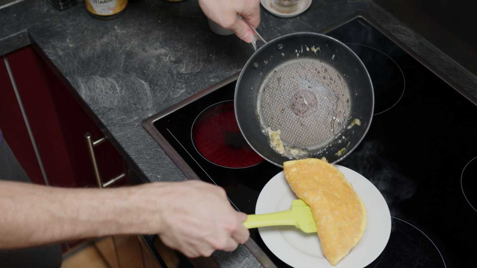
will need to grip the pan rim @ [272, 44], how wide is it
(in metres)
Close to 0.271 m.
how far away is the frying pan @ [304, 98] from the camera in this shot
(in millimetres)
It's 1410 mm away.
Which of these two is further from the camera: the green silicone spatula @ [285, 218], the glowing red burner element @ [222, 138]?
The glowing red burner element sits farther back.
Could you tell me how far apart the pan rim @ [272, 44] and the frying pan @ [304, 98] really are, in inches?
Roughly 5.0 in.
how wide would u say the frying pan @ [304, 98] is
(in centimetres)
25.6 cm or so.
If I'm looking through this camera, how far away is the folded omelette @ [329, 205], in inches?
About 50.0 in.
